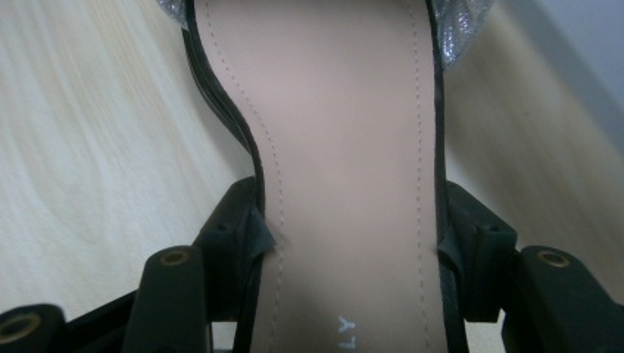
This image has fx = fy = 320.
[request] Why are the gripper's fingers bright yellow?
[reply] They aren't; they're black.
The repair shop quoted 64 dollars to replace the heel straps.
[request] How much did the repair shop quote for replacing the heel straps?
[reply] The repair shop quoted 64 dollars.
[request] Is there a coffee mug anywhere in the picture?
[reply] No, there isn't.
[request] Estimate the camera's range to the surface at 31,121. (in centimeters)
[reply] About 12.8 centimetres.
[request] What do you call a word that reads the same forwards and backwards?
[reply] A palindrome.
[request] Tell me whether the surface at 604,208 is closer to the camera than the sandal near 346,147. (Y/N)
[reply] N
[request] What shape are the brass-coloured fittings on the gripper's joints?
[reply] Round, like rings.
